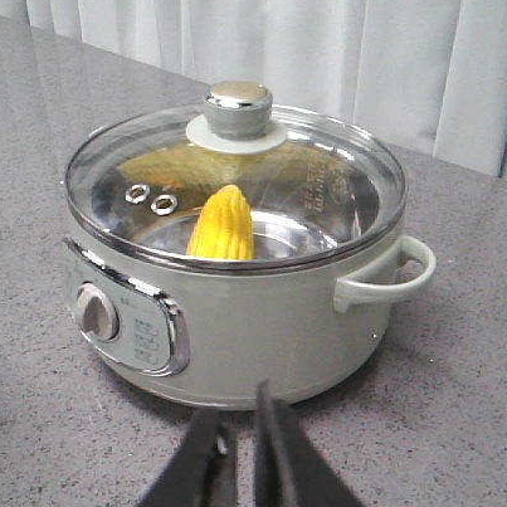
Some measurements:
Operator: Is it false or true that the lid at pixel x=337, y=160 lies on the side of the round knob at pixel x=97, y=315 opposite the right?
Robot: false
Operator: Which word wrongly describes where the lid at pixel x=337, y=160 is relative to the round knob at pixel x=97, y=315, right or left?
Robot: left
